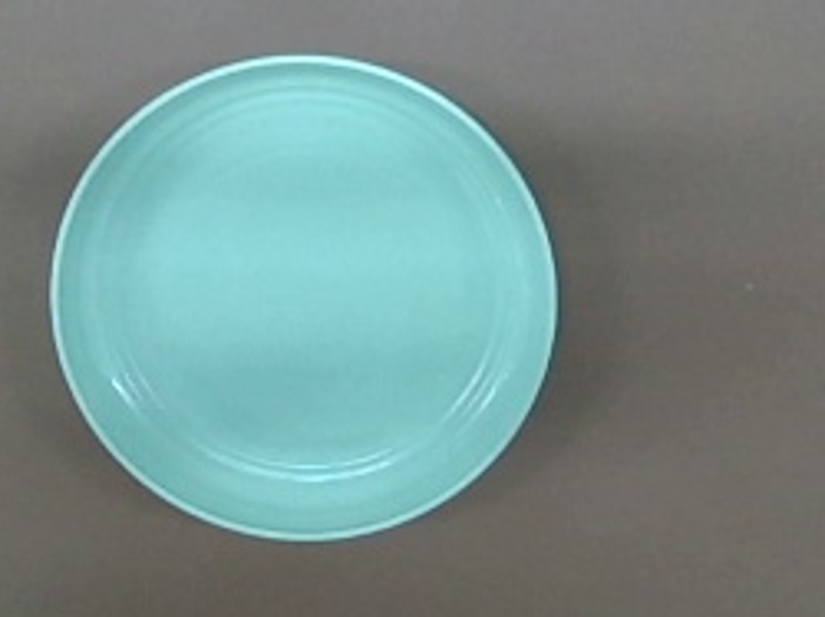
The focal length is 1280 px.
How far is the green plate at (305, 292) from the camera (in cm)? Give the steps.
True span ≈ 19.6 cm
Opposite edges: (51, 298), (556, 298)
Apparent span = 556 - 51 = 505 px
Depth = focal length · true span / apparent span = 1280 · 19.6 / 505 = 49.7 cm
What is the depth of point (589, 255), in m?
0.521
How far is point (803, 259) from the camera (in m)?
0.523
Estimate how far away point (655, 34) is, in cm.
50.2
